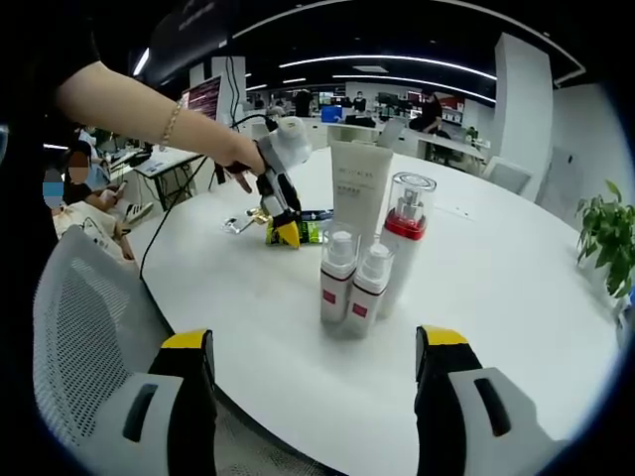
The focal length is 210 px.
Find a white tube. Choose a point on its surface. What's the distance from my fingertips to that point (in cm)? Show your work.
Where the fingertips would meet: at (332, 324), depth: about 12.8 cm
White tube: at (360, 164), depth: about 18.0 cm
Forward = object depth - fingertip depth = 18.0 - 12.8 = 5.2 cm
Right of the fingertips: about 3.1 cm
Down from the fingertips: about -12.4 cm
Total distance = sqrt(forward^2 + right^2 + down^2) = sqrt(5.2^2 + 3.1^2 + (-12.4)^2) = 13.8 cm
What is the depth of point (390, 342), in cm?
21.0
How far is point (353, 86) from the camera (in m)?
4.477
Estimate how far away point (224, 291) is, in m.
0.278
